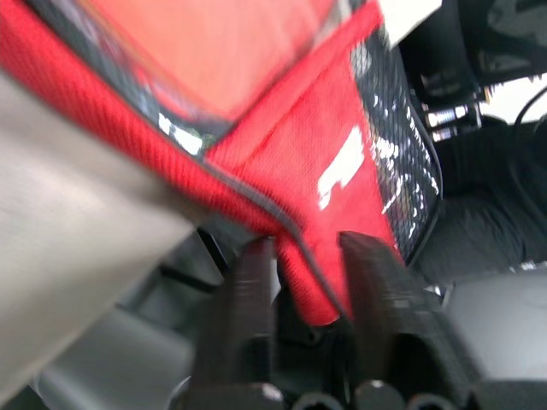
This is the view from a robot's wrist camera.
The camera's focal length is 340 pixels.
<question>Which sits further from the lens, pixel <76, 44> or pixel <163, 196>? Use a full sentence.</question>
<answer>In this photo, of pixel <163, 196> and pixel <76, 44>, the more distant one is pixel <163, 196>.</answer>
<question>For this image, determine the depth of pixel <44, 111>. Use a full sentence.</question>
<answer>The distance between the lens and pixel <44, 111> is 8.1 cm.</answer>
<question>Depth estimate for pixel <79, 303>, please. Use a full sentence.</question>
<answer>Pixel <79, 303> has a depth from the camera of 10.0 cm.</answer>
<question>Let me check the distance from pixel <79, 303> to pixel <125, 280>. Use a full sentence.</question>
<answer>Measured point to point, pixel <79, 303> and pixel <125, 280> are 1.5 cm apart.</answer>
<question>Depth to pixel <125, 280>, please. Use a full sentence.</question>
<answer>The camera is separated from pixel <125, 280> by 11.0 cm.</answer>
<question>7 cm — is pixel <361, 46> closer than that to the camera?</question>
<answer>no</answer>
<question>Report the depth value at pixel <101, 15>. Use a full sentence.</question>
<answer>Measured from the camera, pixel <101, 15> is 8.5 cm away.</answer>
